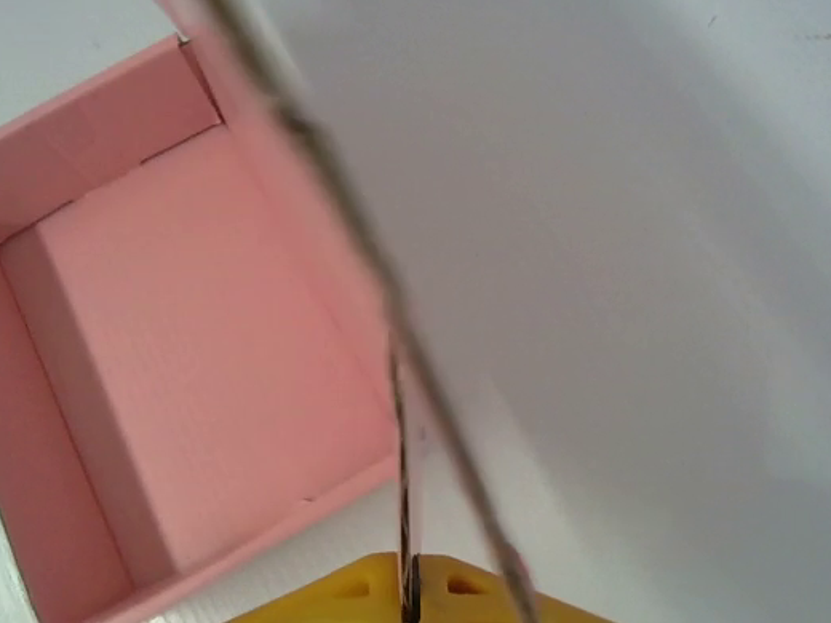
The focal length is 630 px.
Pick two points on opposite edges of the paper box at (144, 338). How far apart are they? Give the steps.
Real span ≈ 14.9 cm
Edge pixels: (24, 117), (259, 550)
Apparent span = √((259 − 24)² + (550 − 117)²) = 493 px
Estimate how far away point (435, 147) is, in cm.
21.9
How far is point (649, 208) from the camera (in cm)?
20.8
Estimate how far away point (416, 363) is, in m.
0.202
